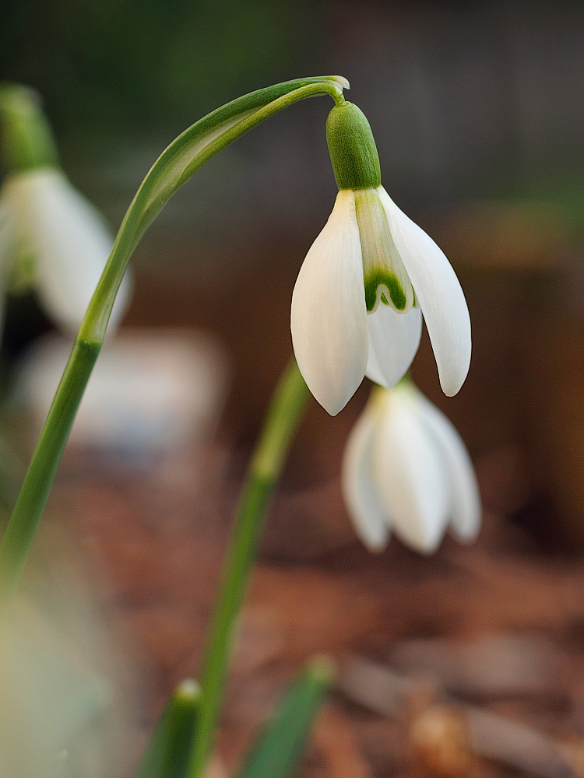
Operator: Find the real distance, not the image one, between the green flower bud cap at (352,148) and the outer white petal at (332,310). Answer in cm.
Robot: 1.7 cm
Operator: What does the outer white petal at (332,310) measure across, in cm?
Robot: 0.7 cm
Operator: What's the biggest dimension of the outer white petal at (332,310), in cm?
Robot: 2.2 cm
